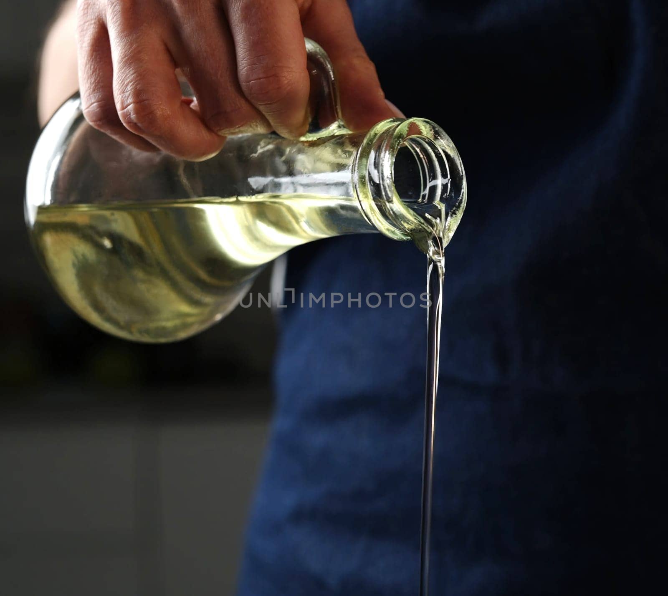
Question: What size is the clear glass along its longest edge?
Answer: 142 mm

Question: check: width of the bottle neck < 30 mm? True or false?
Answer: false

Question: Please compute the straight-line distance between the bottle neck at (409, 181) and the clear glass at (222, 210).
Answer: 65 mm

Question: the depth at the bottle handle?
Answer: 403 mm

